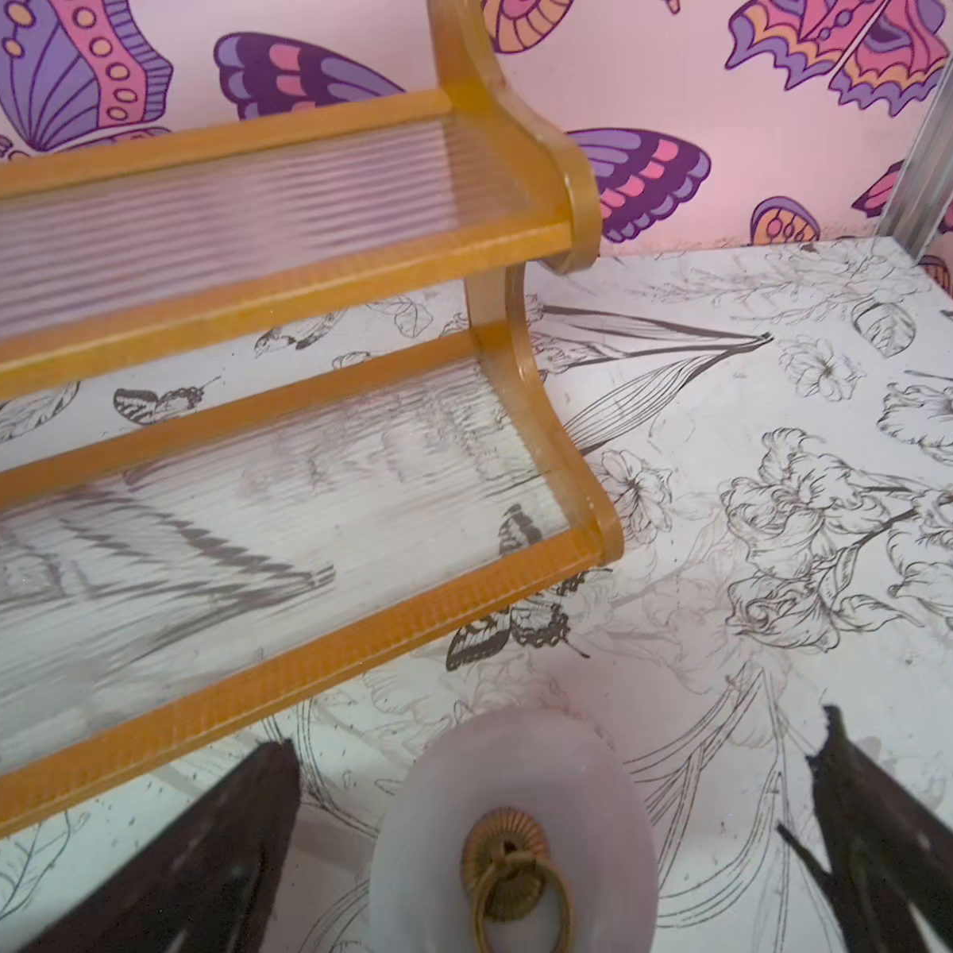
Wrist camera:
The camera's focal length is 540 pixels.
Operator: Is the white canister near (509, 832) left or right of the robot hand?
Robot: left
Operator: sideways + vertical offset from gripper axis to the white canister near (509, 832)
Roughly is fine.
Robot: left 1 cm, down 5 cm
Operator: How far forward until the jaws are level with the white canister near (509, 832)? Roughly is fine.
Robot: 2 cm
